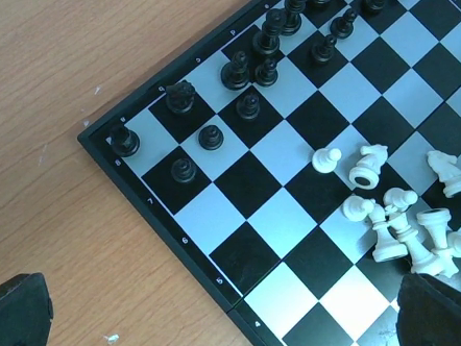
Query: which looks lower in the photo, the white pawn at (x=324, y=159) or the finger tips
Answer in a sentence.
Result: In the photo, the finger tips appear lower than the white pawn at (x=324, y=159).
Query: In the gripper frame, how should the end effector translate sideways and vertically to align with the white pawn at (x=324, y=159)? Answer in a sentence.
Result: The alignment correction needed for the white pawn at (x=324, y=159) in the gripper frame is 2.5in right and 1.6in down.
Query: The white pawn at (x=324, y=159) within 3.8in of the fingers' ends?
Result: no
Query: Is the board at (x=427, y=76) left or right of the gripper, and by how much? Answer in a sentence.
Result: Laterally, the board at (x=427, y=76) lies away from the gripper tips by 5.6in right.
